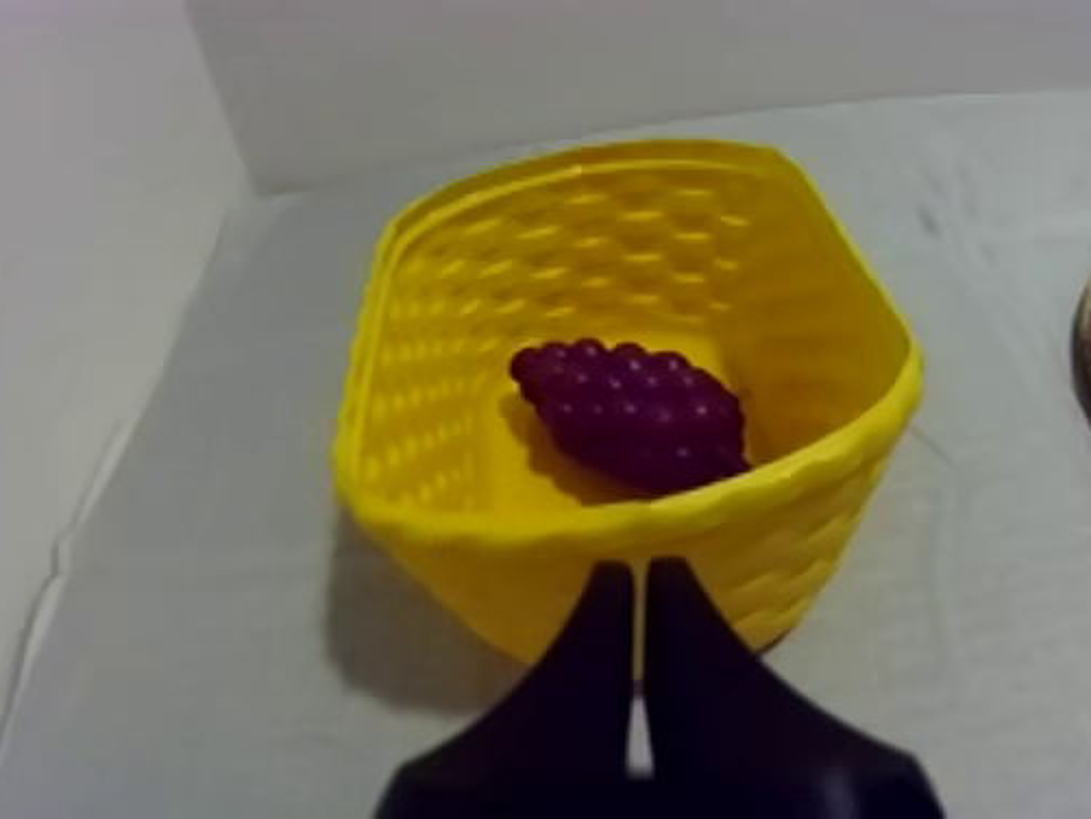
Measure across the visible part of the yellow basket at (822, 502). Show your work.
Physical span ~ 19.0 cm
Edge pixels: (338, 417), (921, 380)
Apparent span = sqrt((921 - 338)**2 + (417 - 380)**2) = 584 px
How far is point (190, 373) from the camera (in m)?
0.516
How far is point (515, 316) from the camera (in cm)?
43.3
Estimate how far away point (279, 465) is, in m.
0.434
